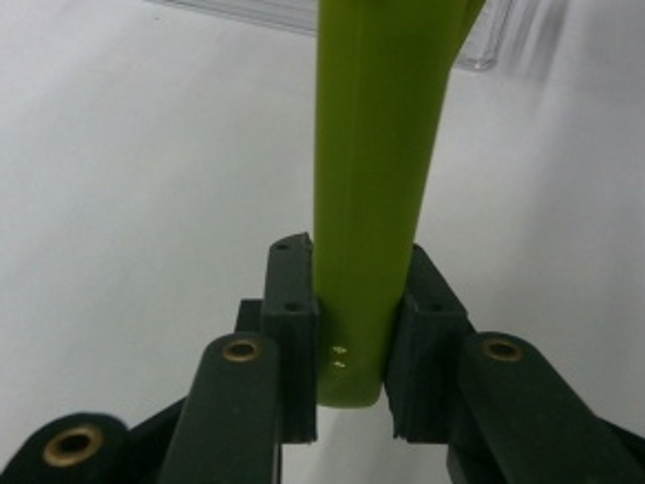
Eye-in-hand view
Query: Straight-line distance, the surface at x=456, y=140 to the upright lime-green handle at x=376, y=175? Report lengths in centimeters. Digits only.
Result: 15.7
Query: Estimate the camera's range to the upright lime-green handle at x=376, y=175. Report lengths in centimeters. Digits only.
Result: 6.8
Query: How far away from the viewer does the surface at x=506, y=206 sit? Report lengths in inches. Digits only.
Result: 7.5
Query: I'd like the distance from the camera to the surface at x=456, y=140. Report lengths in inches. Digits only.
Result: 8.3
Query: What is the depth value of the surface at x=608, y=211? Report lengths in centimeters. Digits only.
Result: 18.6
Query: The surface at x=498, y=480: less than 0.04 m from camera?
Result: nope
